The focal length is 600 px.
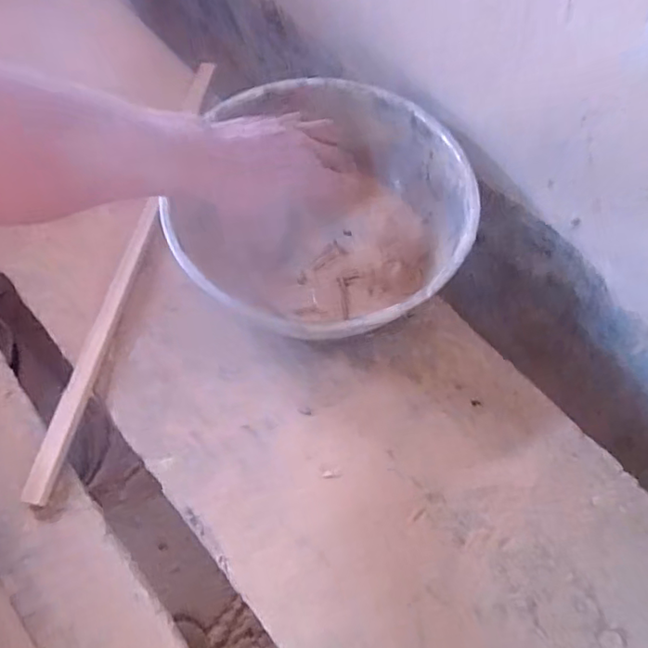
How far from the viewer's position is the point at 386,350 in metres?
0.551

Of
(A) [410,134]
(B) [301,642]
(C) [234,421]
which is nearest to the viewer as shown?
(B) [301,642]

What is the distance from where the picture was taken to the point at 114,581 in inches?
18.07

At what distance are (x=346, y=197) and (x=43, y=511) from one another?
40.2 centimetres

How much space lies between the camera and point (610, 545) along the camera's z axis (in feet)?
1.546

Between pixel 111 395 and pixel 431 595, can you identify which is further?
pixel 111 395

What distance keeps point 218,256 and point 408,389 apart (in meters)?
0.217

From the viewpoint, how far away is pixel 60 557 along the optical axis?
0.463 meters

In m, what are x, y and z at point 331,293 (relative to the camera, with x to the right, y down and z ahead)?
(0.007, -0.029, 0.566)

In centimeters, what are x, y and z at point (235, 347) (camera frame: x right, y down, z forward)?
(-8.2, 2.2, 54.8)

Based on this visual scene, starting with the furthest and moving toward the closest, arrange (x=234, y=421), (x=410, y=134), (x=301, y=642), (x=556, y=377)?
(x=556, y=377) > (x=410, y=134) > (x=234, y=421) > (x=301, y=642)

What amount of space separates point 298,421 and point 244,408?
49 millimetres

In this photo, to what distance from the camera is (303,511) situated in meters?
0.484

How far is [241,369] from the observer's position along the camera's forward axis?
53.9 centimetres

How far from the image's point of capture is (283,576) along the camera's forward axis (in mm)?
460

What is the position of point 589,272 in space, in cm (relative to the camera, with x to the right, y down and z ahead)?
(24.4, -4.8, 54.9)

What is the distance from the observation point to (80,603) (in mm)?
452

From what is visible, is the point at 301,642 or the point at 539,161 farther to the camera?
the point at 539,161

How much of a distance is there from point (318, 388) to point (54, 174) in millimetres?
277

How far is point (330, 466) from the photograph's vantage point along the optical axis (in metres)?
0.500

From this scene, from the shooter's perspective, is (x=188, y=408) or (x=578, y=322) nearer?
(x=188, y=408)

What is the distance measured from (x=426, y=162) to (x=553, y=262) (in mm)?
158

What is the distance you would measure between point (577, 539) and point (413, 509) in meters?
0.132
